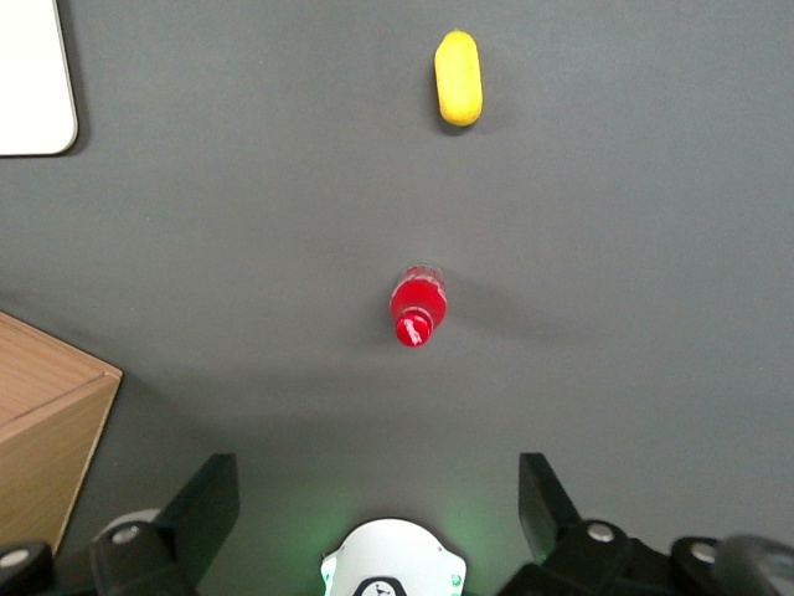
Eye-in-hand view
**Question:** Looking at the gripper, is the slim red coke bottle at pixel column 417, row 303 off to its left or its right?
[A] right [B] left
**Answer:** A

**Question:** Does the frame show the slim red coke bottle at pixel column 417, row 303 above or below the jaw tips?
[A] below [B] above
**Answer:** B

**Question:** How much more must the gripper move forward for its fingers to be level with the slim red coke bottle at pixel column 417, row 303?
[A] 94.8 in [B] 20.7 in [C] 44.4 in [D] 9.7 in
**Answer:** D

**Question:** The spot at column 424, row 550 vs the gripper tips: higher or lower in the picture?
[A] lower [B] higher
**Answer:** A

